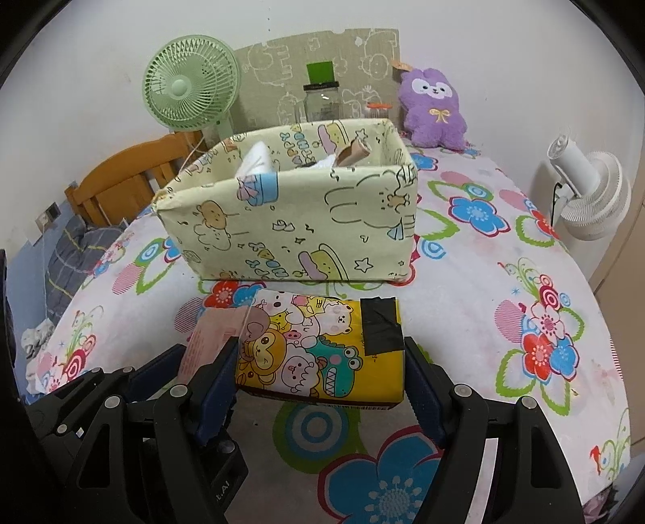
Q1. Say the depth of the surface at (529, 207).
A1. 252 mm.

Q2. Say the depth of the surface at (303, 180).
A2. 136 mm.

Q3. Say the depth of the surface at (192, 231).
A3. 171 mm.

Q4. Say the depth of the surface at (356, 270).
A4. 185 mm.

